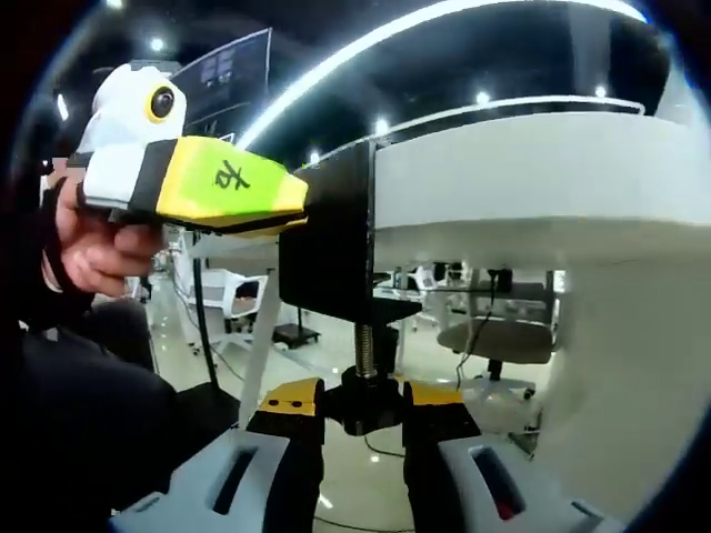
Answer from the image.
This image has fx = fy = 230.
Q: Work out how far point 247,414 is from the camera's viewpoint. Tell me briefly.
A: 0.63 metres, roughly.
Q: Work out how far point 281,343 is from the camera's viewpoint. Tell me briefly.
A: 1.84 metres, roughly.
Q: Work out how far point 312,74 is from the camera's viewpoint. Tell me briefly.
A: 1.75 metres, roughly.
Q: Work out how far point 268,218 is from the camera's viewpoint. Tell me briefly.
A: 0.07 metres, roughly.
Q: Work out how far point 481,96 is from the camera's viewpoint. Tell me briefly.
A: 2.14 metres, roughly.
